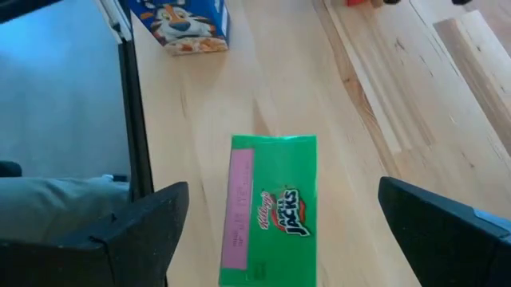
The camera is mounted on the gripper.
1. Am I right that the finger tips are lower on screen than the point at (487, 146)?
yes
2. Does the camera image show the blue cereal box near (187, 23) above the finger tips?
yes
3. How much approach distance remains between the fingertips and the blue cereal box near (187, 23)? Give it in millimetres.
~181 mm
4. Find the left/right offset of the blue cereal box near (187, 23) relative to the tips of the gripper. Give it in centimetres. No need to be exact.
left: 8 cm
